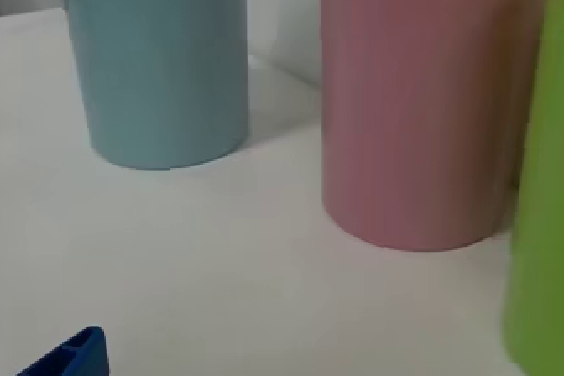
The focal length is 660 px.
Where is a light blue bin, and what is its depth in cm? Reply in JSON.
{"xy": [153, 24], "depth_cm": 51.4}
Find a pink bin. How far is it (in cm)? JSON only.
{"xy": [427, 96], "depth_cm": 42.2}
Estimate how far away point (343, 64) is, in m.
0.439
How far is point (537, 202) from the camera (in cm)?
34.2
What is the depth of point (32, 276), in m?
0.443
